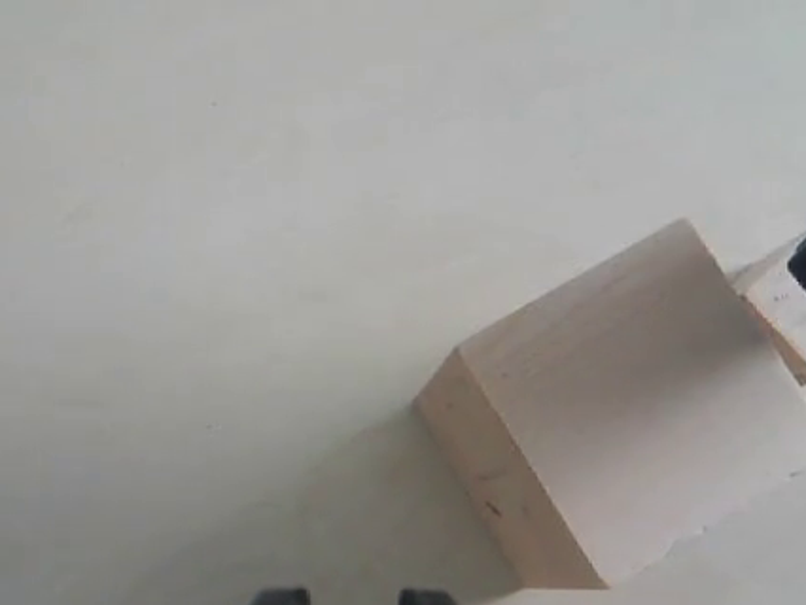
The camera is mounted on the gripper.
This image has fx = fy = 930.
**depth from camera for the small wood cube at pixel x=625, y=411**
256 mm

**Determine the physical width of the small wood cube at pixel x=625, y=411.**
104 mm

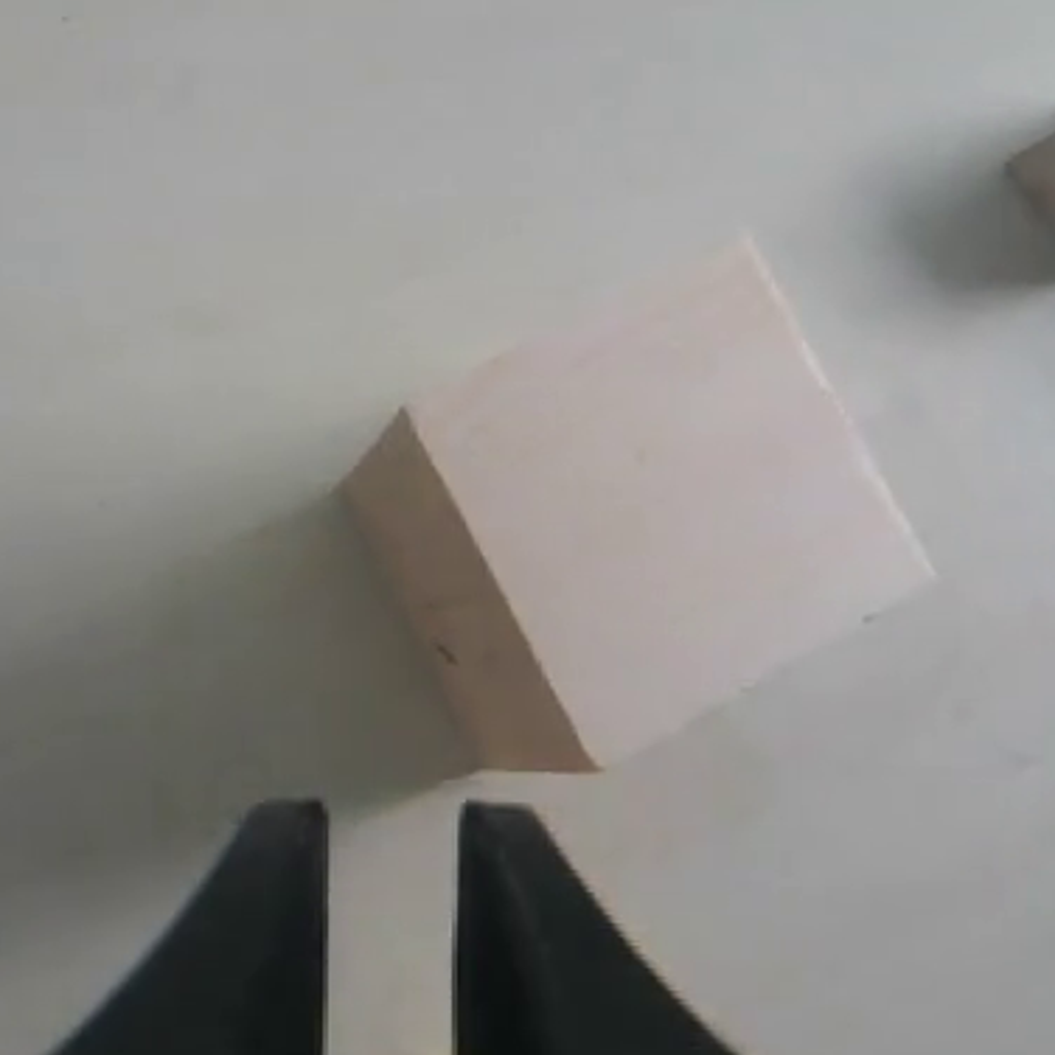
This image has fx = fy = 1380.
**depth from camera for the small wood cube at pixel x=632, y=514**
258 mm

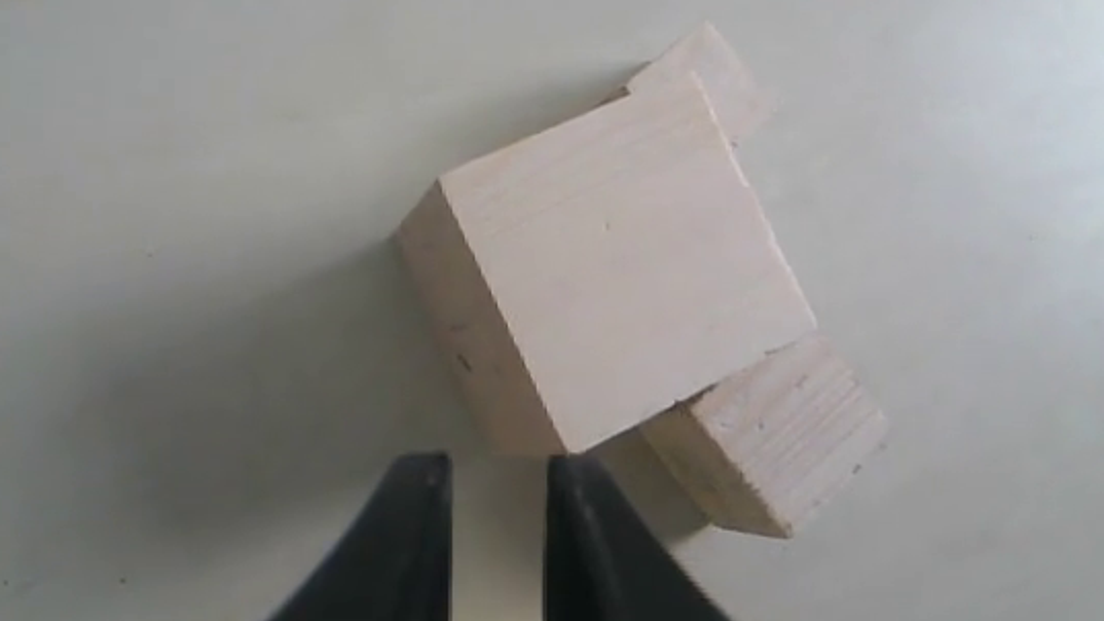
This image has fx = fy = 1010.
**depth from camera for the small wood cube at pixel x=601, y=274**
258 mm

